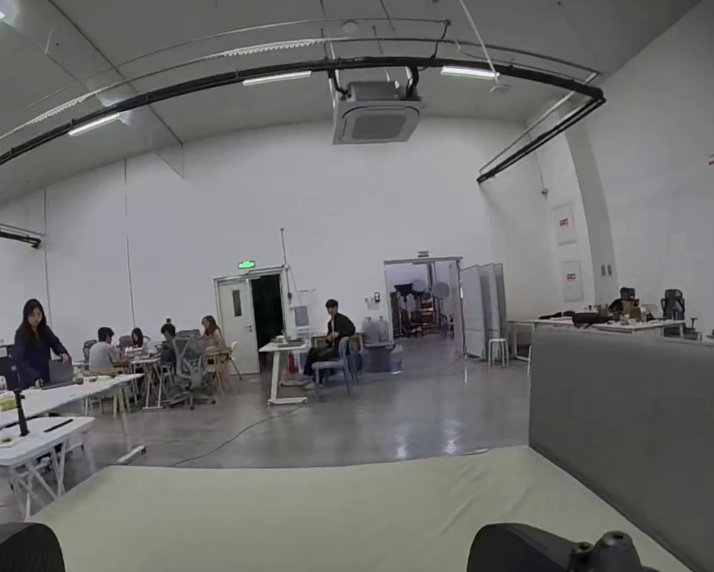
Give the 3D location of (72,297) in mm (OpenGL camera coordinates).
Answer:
(-6481, 5, -6477)

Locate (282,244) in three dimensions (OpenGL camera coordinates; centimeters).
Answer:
(-147.1, 85.7, -718.6)

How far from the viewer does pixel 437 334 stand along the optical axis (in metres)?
8.210

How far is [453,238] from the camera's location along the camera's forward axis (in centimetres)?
761.5

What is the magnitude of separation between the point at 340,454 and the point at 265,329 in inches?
189.47

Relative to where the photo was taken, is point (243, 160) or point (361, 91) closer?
point (361, 91)

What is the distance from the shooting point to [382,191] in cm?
753.0

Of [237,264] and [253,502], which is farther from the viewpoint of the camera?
[237,264]

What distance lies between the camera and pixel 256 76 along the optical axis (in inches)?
130.97

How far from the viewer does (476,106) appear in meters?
7.286

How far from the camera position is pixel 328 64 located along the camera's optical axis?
334.6 centimetres

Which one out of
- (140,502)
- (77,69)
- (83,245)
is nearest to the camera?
(140,502)

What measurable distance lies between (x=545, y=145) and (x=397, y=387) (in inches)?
264.38

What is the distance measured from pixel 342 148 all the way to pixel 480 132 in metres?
3.298

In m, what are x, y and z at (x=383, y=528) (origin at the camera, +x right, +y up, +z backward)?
(0.112, -0.684, -0.881)

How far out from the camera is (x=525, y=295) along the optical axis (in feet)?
25.192

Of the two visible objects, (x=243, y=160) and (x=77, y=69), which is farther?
(x=243, y=160)

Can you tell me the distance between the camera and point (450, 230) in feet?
25.013

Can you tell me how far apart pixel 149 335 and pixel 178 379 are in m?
3.104

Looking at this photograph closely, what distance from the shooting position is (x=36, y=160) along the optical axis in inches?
210.66

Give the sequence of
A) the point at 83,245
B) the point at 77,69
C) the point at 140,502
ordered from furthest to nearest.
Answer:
the point at 83,245 → the point at 77,69 → the point at 140,502

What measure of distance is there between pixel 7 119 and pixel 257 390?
21.415 ft

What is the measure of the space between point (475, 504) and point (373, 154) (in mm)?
7466
